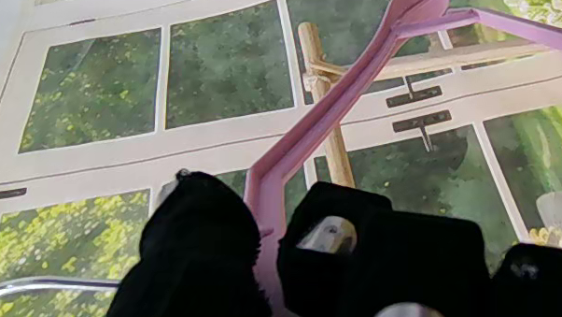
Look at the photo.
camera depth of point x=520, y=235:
529 millimeters
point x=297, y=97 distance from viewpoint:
678 millimeters
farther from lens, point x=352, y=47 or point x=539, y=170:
point x=352, y=47
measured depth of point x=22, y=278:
583 millimeters
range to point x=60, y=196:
642 millimeters
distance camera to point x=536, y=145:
583 millimeters
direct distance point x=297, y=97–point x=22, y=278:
372 millimeters
